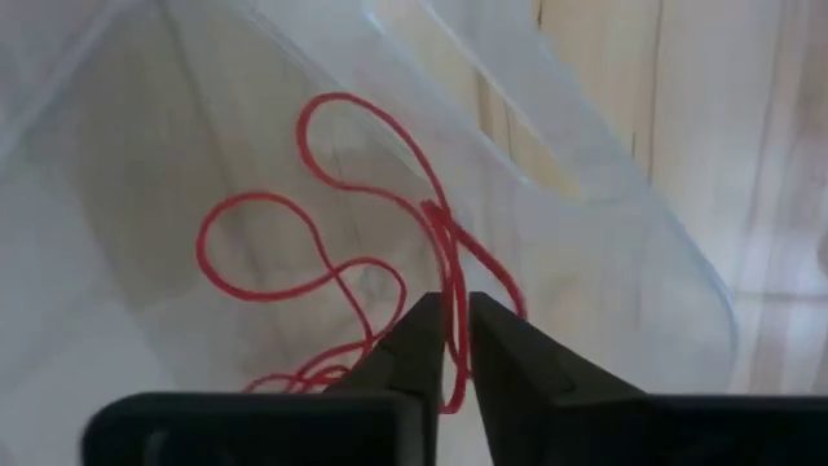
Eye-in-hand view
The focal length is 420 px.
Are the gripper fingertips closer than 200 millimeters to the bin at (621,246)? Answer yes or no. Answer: yes
